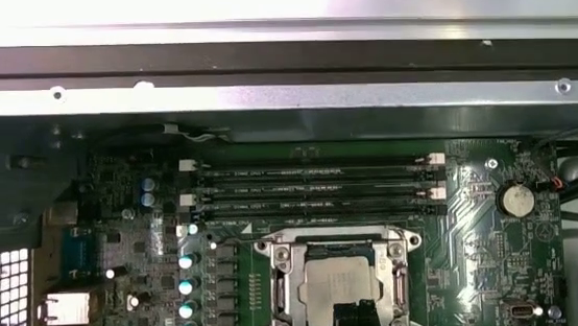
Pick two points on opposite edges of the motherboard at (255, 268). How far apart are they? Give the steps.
Physical size: about 29.7 cm
Edge pixels: (80, 276), (562, 256)
Apparent size = sqrt((562 - 80)^2 + (276 - 256)^2) = 482 px
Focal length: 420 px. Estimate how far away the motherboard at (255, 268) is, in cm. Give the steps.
Depth = focal length * physical size / apparent size = 420 * 29.7 / 482 = 25.9 cm
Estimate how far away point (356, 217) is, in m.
0.26
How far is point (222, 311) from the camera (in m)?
0.25
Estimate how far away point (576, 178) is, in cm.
27.8
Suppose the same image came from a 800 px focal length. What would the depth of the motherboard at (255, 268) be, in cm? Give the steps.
Depth = focal length * physical size / apparent size = 800 * 29.7 / 482 = 49.3 cm
